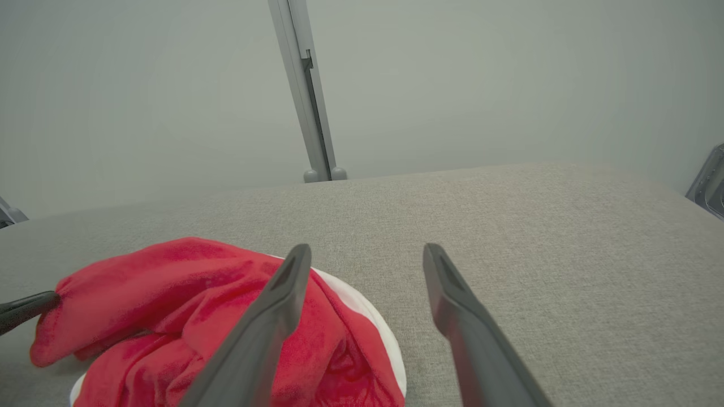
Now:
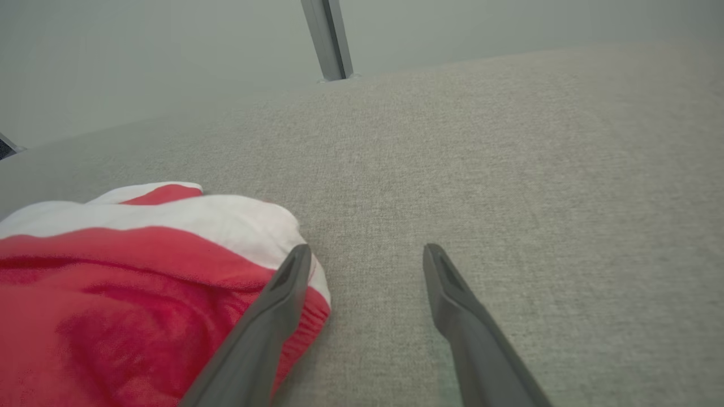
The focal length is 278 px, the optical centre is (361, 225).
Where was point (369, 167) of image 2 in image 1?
[348, 255]
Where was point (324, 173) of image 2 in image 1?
[317, 259]
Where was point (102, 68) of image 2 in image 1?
[116, 150]
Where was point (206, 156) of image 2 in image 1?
[227, 242]
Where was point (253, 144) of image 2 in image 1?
[264, 234]
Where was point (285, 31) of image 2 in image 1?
[282, 134]
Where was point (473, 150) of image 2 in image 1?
[416, 246]
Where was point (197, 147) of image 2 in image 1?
[218, 234]
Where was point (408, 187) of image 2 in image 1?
[373, 270]
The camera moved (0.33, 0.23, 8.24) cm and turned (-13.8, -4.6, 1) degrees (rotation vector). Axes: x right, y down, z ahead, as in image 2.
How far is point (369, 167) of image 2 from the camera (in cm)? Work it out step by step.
In image 1: (348, 255)
Lens distortion: small
Corrected for the turn = (348, 255) rotated by (13.8, 4.6, -1) degrees = (370, 188)
Disparity in y = 188 − 167 = 21 px
Pixels from centre = 188 − 225 = -37 px
Depth = (focal length × move down − pixels from centre × move ahead) ÷ disparity = (278 × 0.23 − (-37) × 8.24) ÷ 21 = (63.94 − (-304.88)) ÷ 21 = 368.82 ÷ 21 = 17.6 cm
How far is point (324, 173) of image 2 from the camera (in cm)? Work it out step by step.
In image 1: (317, 259)
Lens distortion: small
Corrected for the turn = (317, 259) rotated by (13.8, 4.6, -1) degrees = (340, 192)
Disparity in y = 192 − 173 = 19 px
Pixels from centre = 192 − 225 = -33 px
Depth = (focal length × move down − pixels from centre × move ahead) ÷ disparity = (278 × 0.23 − (-33) × 8.24) ÷ 19 = (63.94 − (-271.92)) ÷ 19 = 335.86 ÷ 19 = 17.7 cm
